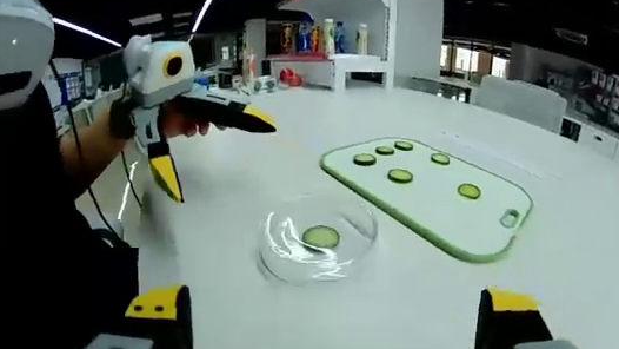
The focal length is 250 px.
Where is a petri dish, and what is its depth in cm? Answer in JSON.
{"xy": [292, 261], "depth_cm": 20.1}
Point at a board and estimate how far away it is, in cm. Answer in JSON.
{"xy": [473, 224], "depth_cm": 23.2}
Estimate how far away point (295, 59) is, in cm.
123.0
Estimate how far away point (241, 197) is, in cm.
28.8
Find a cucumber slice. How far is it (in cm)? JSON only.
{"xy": [321, 236], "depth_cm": 22.0}
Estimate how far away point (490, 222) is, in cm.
23.4
